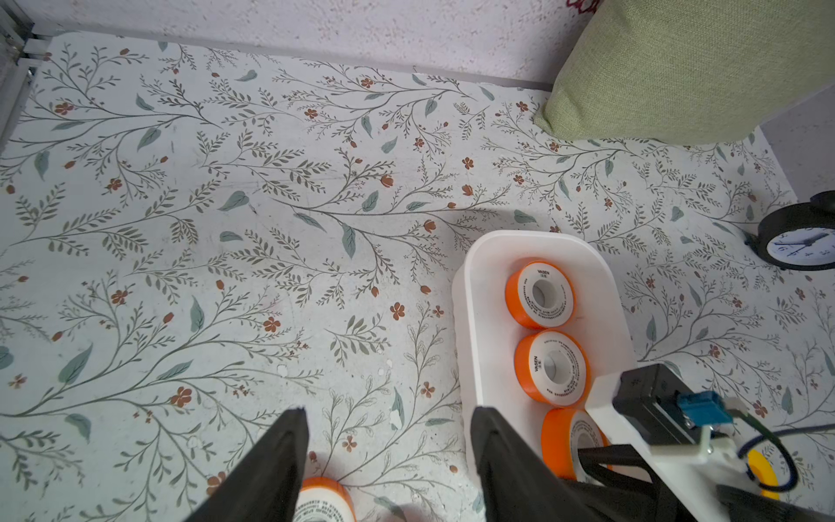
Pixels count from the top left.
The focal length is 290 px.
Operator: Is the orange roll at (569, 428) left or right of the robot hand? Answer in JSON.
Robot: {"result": "right"}
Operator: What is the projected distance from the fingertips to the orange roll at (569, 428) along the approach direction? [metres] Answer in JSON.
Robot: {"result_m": 0.106}
